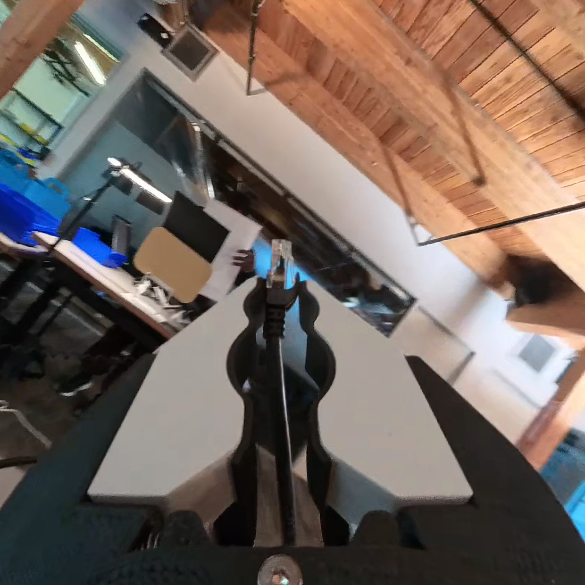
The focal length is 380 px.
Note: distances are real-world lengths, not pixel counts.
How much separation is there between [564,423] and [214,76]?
14.876 feet

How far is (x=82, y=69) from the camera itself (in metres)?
3.883

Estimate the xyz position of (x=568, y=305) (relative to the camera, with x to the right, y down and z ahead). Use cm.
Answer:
(272.2, 15.8, 383.6)

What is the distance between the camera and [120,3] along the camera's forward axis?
380.3cm

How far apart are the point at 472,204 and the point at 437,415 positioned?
447.2cm

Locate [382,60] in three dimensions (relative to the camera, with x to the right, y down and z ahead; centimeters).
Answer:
(64.6, -165.6, 289.0)

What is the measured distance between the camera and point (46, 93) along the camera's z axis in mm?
3827

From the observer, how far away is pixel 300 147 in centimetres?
412.8

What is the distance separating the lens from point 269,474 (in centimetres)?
366.3

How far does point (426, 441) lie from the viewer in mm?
72

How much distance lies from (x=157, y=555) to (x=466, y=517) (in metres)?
0.048

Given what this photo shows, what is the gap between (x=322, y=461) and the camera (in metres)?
0.069

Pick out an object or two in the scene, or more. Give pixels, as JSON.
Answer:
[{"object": "black ethernet cord", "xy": [284, 426]}]

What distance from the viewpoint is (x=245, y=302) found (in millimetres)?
119
